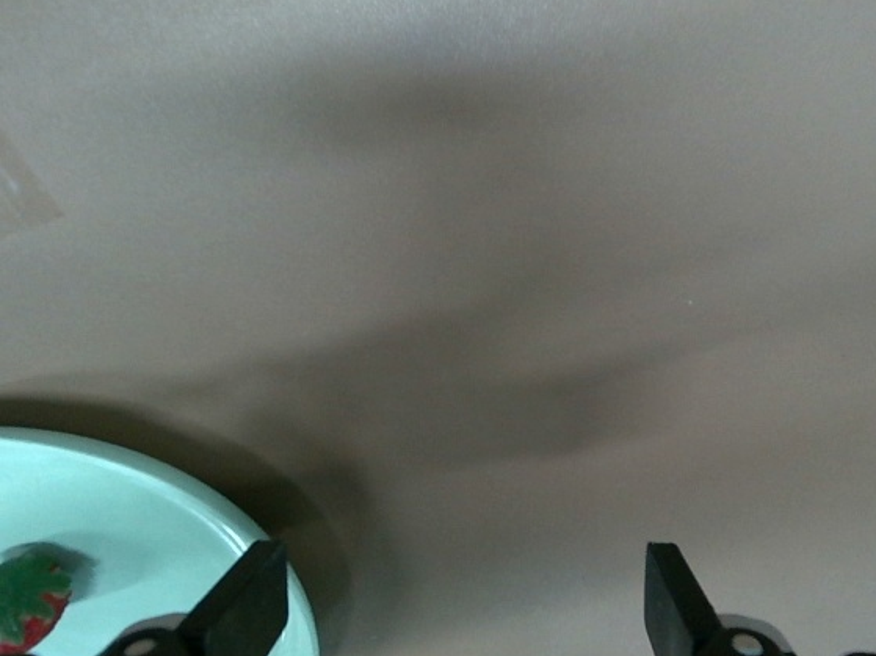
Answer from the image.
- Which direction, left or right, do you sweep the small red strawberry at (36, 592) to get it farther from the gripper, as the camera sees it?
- left
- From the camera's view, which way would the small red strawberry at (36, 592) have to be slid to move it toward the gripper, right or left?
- right
